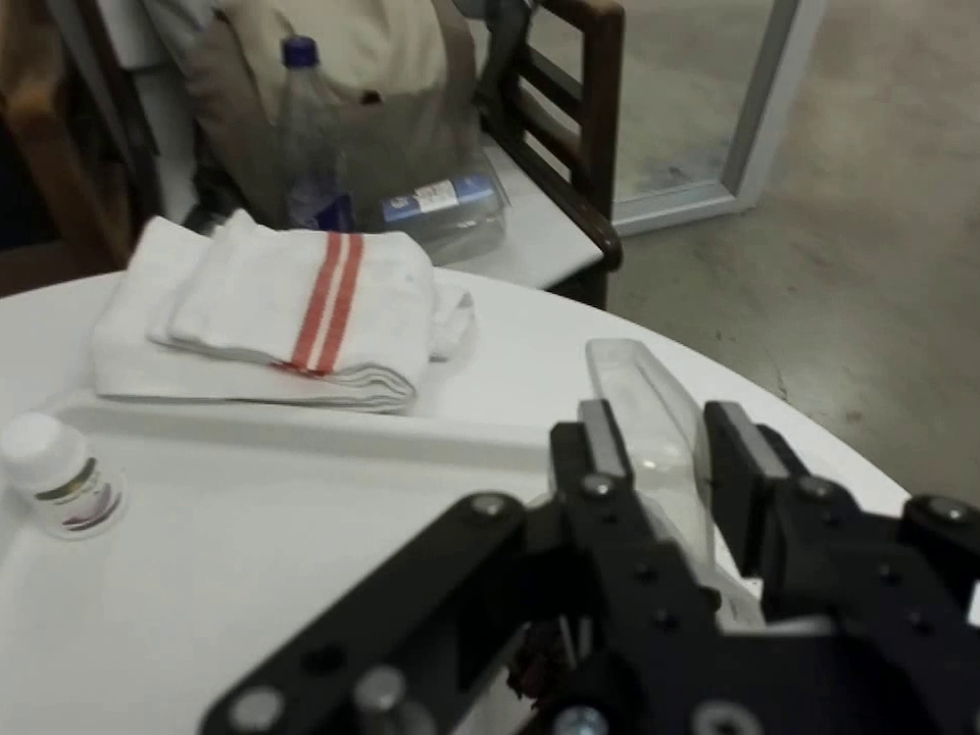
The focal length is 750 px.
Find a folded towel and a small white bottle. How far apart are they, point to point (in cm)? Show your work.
Folded towel: at (274, 306), depth ≈ 44.6 cm
Small white bottle: at (65, 481), depth ≈ 37.7 cm
Offset across the image ≈ 12.5 cm
Depth offset = 44.6 - 37.7 = 6.9 cm
Straight-line distance = sqrt(offset across the image^2 + depth offset^2) = sqrt(12.5^2 + 6.9^2) = 14.3 cm
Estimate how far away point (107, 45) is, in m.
0.86
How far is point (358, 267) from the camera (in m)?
0.49
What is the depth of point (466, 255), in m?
0.82
